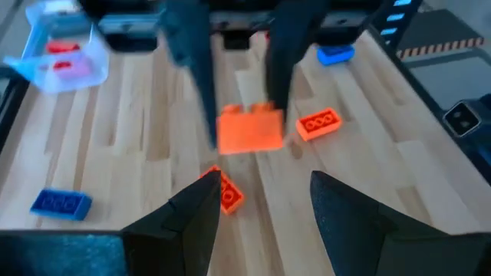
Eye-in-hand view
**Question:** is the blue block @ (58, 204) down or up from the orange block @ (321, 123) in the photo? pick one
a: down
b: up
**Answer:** a

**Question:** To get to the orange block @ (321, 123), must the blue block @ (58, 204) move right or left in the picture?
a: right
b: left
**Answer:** a

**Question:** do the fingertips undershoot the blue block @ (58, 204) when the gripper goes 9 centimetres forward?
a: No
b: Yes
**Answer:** b

